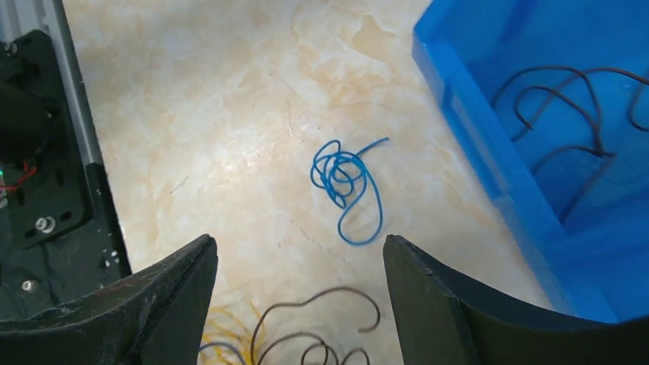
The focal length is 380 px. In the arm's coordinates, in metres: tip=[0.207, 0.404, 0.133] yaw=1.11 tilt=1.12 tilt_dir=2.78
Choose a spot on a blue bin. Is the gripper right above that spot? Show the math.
Blue bin: at (497, 27)
Spot straight below the gripper: (338, 261)
Error right in the picture ≈ 0.107 m
Error up in the picture ≈ 0.140 m
Picture right, in the arm's axes = (cos(yaw), sin(yaw)) = (cos(1.11), sin(1.11)) = (0.445, 0.896)
Picture up, in the arm's axes = (-sin(yaw), cos(yaw)) = (-0.896, 0.445)
Move = error right × picture right + error up × picture up = 0.107 × (0.445, 0.896) + 0.140 × (-0.896, 0.445) = (-0.078, 0.158) m
Goal = tip + move = (0.207, 0.404) + (-0.078, 0.158) = (0.129, 0.562) m
Distance to move = √((-0.078)² + 0.158²) = 0.176 m
Lined up (within 0.02 m)? 0.176 ≥ 0.02, so no
